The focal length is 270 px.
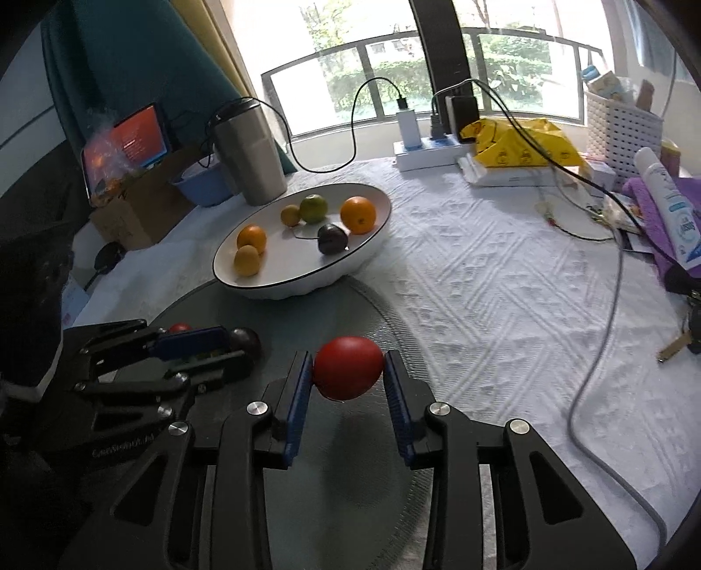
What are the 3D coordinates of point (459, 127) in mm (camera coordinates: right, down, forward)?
(153, -216, 297)

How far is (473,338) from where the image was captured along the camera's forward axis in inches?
5.83

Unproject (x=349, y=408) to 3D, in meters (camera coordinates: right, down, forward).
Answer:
(0.002, 0.067, 0.138)

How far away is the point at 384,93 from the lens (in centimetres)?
151.9

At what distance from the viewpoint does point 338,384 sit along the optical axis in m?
0.113

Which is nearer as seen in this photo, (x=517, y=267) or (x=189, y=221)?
(x=517, y=267)

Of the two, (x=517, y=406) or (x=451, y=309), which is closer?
(x=517, y=406)

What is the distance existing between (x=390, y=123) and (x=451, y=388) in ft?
6.232

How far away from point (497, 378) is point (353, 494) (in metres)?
0.096

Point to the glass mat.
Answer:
[373, 491]

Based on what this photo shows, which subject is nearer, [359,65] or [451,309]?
[451,309]

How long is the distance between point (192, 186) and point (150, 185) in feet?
0.331

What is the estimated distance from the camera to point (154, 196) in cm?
41.3

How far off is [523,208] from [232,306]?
0.978 ft

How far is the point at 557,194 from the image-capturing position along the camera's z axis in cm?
21.7

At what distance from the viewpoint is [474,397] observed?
0.402ft

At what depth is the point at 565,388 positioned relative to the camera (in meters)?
0.103

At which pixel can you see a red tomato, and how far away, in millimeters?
[347, 367], 113 millimeters

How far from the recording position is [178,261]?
34.8 cm
